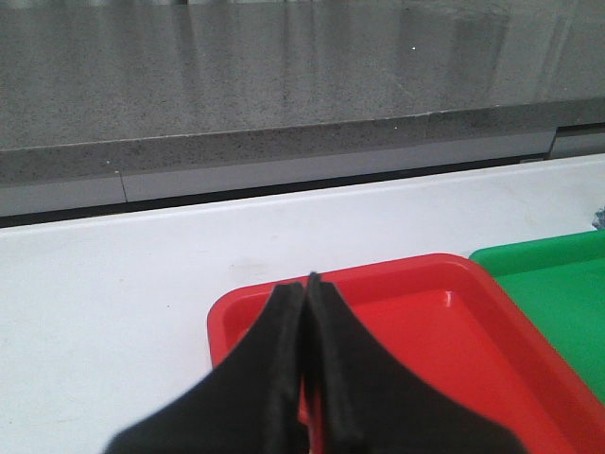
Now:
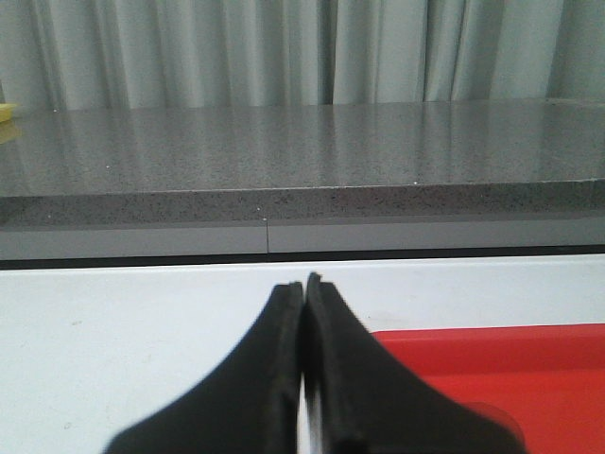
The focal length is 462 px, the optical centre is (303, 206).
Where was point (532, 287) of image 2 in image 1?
[375, 215]
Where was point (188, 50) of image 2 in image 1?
out of view
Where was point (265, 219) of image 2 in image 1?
[117, 172]
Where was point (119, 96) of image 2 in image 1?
out of view
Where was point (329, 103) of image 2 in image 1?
[183, 2]
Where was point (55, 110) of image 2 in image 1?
out of view
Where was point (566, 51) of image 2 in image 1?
out of view
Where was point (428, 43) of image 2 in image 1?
out of view
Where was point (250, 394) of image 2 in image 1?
on the gripper
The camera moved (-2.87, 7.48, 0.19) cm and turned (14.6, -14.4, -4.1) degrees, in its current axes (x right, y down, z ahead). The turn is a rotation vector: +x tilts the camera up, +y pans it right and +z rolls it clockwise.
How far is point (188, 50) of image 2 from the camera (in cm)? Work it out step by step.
Same point in image 1: out of view, so can't triangulate
Estimated depth ~ 107.0 cm
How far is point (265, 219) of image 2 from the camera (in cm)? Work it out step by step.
Same point in image 1: (117, 172)
Lens distortion: small
Without the rotation = (117, 172) rotated by (-14.6, 14.4, 4.1) degrees = (240, 281)
Parallax in y = 281 - 219 = 62 px
Pixels from centre = 281 - 206 = 75 px
Depth = (focal length * move down - pixels from centre * move ahead) / parallax = (462 * 7.48 - 75 * 0.19) / 62 = (3455.76 - 14.25) / 62 = 3441.51 / 62 = 55.5 cm
